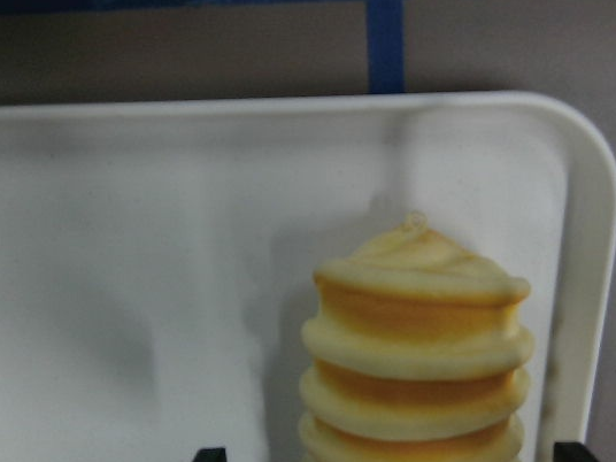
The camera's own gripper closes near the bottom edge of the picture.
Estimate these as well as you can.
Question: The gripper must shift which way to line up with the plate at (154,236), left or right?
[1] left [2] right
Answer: 1

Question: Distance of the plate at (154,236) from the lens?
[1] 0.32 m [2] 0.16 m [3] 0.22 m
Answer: 2

